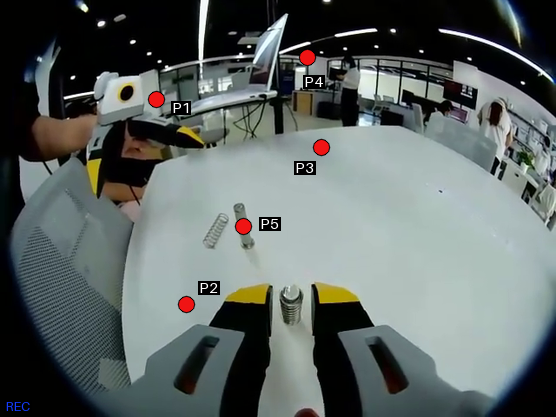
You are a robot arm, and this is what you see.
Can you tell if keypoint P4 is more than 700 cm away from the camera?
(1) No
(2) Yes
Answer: (1) No
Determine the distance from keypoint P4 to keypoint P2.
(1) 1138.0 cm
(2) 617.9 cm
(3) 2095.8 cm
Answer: (2) 617.9 cm
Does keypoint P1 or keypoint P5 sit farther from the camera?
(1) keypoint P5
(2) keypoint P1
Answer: (2) keypoint P1
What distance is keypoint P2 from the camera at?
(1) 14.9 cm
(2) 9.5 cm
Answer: (1) 14.9 cm
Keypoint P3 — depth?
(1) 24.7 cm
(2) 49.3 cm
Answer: (2) 49.3 cm
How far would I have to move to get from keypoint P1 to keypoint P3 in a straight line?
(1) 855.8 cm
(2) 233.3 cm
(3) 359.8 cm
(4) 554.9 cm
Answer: (4) 554.9 cm
